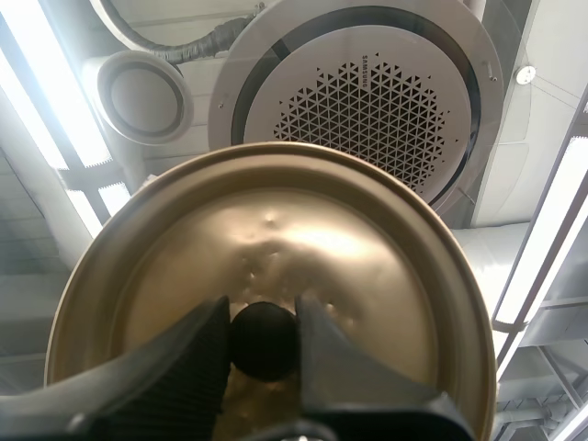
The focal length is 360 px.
farther from camera: the point at (220, 27) than the point at (153, 23)? Answer yes or no.
No.
I want to know how far the point at (153, 23) is from the point at (440, 57). Answer in millimetres.
Just about 1367 millimeters.
Checking: how far is the point at (166, 91) from my camera right now? Answer in millimetres.
Approximately 1110 millimeters.
In terms of depth, which comes first from the camera: the point at (44, 276) or the point at (440, 57)?
The point at (440, 57), by the look of it.
What's the distance to the point at (320, 141) from the camera position? Answer in millimetres.
I'd say 1117 millimeters.
Can you tell how far the point at (333, 84) is from the camera? Answer in millimetres.
1016 millimeters or so.
Give an estimate of the distance between the point at (320, 141) and the point at (333, 84). Answer in millimetres.
The distance is about 176 millimeters.
